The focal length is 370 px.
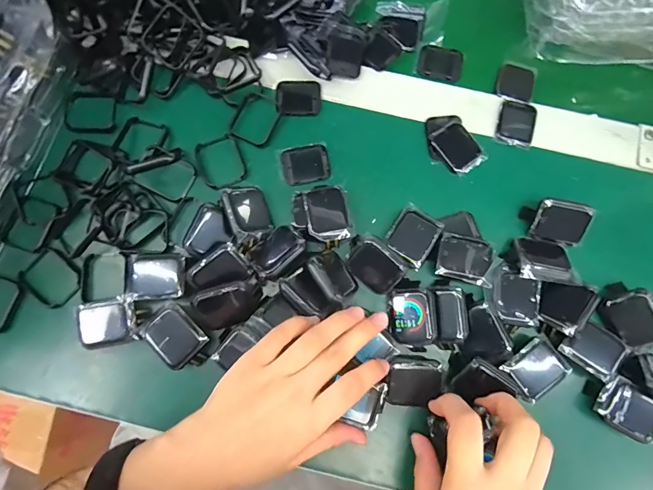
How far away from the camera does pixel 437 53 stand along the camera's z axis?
1.149 ft

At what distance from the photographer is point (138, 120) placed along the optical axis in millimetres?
327

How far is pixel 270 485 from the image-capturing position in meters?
0.368

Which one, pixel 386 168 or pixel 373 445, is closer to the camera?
pixel 386 168

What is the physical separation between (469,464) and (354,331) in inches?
4.13

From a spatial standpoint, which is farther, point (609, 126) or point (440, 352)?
point (609, 126)

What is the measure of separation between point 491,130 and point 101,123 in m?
0.340

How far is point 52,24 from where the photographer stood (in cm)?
28.5

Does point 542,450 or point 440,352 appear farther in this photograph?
point 440,352

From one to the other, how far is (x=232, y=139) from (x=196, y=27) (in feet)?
0.315

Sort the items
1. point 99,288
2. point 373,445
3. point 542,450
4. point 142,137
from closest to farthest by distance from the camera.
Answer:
point 542,450 < point 99,288 < point 142,137 < point 373,445

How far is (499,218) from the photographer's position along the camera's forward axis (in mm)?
319

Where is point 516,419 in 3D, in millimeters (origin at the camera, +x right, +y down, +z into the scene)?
(120, 110, 236)

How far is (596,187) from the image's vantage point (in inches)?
12.86

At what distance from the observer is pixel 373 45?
345 millimetres

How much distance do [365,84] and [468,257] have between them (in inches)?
7.00

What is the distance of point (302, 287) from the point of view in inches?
12.44

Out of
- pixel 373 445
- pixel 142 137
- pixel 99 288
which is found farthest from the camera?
pixel 373 445

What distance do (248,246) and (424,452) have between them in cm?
20.1

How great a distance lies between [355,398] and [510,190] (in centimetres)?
21.9

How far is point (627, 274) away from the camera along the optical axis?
309mm

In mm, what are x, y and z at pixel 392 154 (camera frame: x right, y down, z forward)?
(58, -79, 328)

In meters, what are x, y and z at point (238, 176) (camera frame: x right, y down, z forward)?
(-0.075, -0.058, 0.320)
